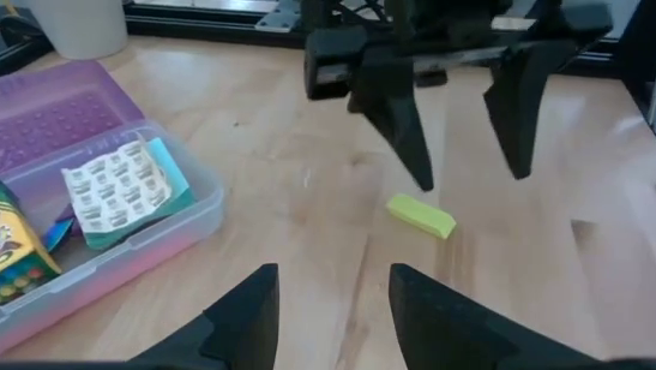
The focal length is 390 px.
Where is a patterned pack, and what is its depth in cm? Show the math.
Pixel: (115, 185)
Edge pixels: (74, 212), (174, 160)
Size in the image = √((174 - 74)² + (212 - 160)²) = 113 px
Actual size ≈ 7.6 cm
Distance = focal length · actual size / size in the image = 390 · 7.6 / 113 = 26.2 cm
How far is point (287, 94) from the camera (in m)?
0.436
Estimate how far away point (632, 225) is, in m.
0.282
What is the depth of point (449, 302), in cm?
8.0
